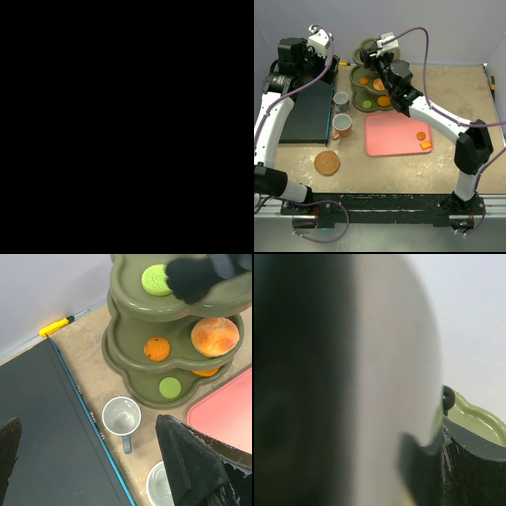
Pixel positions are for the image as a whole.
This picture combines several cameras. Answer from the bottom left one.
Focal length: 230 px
Please give distance of the grey mug @ (122, 417) from the bun @ (214, 337). Tell me briefly. Estimated: 19.9 cm.
What is the depth value of the grey mug @ (122, 417)? Answer in a sentence. I'd estimate 40.6 cm.
Find the depth of the bun @ (214, 337). Answer in a sentence. It's about 34.0 cm away.
dist the point at (228, 284) to the point at (8, 324)? Tell me briefly. 46.5 cm or so.
